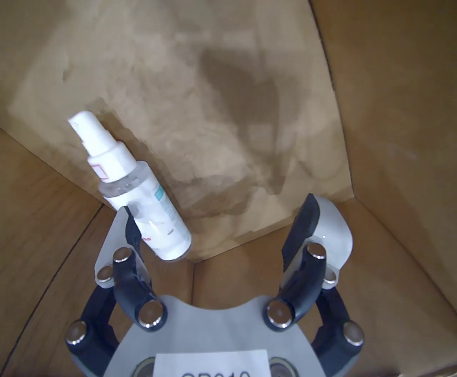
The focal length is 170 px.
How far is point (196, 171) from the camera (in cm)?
15.4
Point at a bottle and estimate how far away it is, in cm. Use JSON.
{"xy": [129, 182], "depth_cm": 11.8}
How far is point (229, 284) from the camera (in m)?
0.195
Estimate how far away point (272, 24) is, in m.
0.097
